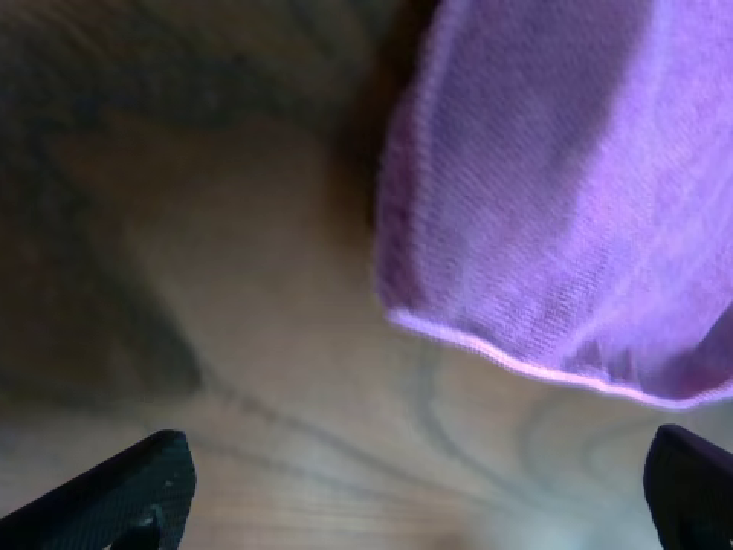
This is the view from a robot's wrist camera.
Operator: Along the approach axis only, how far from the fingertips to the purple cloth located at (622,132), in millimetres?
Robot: About 77 mm.
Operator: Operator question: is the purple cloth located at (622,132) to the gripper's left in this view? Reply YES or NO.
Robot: NO
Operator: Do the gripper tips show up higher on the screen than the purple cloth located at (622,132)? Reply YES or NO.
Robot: NO.
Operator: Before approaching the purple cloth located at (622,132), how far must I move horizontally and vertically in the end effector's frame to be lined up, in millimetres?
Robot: Right: 62 mm and up: 47 mm.
